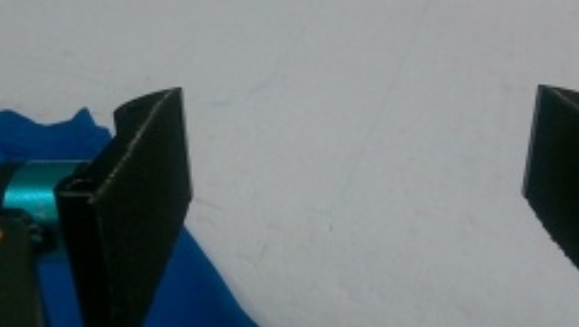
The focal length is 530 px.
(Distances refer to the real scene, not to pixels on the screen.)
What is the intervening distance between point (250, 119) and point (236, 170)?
0.038 metres

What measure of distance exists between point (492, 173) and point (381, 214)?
0.189ft

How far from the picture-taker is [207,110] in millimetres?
302

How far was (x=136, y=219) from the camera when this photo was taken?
83mm

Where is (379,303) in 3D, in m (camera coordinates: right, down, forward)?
(0.035, 0.054, 0.206)

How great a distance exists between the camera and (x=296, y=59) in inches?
12.83

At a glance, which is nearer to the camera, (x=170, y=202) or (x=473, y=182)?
(x=170, y=202)

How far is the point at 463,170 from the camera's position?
248mm

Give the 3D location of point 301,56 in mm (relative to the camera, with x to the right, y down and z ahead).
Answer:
(8, -67, 326)

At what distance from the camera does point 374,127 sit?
275 millimetres

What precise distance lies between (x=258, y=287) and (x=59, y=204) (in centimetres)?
15.5

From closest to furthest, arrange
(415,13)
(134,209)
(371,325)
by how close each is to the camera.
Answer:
(134,209), (371,325), (415,13)

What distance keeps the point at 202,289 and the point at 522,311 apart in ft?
0.398

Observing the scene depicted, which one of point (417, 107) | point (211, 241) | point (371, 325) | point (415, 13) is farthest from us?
point (415, 13)

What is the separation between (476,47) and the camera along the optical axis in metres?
0.314

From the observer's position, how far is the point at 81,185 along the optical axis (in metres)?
0.074

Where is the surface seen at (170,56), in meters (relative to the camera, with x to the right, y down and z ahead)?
(-0.078, -0.071, 0.345)

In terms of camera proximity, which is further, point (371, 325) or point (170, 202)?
point (371, 325)

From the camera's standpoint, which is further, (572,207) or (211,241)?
(211,241)

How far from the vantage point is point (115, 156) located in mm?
80

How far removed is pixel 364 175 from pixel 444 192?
1.49 inches

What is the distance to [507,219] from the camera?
22.6 cm

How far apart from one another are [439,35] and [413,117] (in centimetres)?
8.0
